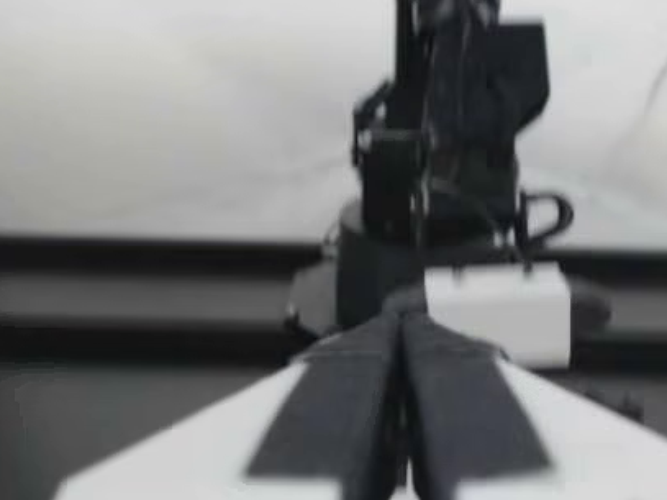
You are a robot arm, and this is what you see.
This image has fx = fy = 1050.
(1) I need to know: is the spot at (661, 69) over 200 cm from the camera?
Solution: No
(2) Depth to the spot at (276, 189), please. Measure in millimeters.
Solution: 989 mm
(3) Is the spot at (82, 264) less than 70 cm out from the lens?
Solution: No
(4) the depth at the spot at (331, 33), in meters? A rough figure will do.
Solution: 0.92 m
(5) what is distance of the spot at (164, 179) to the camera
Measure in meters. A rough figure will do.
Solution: 0.98 m
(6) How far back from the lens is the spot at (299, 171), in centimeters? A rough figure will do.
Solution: 98 cm
